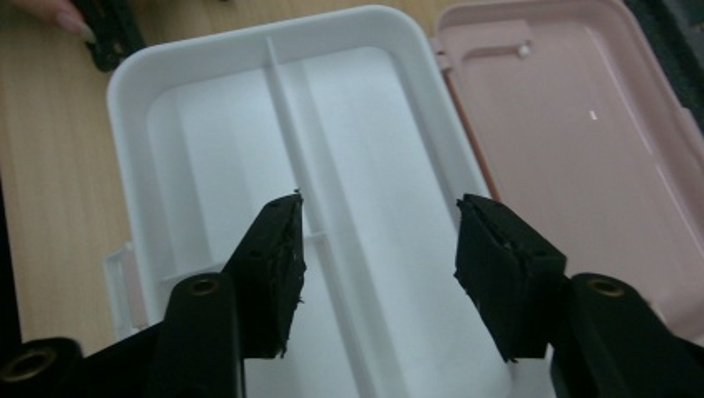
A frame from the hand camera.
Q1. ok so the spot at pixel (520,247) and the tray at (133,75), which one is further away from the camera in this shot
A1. the tray at (133,75)

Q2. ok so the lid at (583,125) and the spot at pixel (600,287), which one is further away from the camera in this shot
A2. the lid at (583,125)

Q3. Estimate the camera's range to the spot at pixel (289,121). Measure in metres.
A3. 0.204 metres

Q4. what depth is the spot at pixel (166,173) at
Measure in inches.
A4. 7.4 inches

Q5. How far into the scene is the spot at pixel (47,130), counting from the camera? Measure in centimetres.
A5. 29.1 centimetres

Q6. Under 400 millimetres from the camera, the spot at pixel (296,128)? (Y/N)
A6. Y

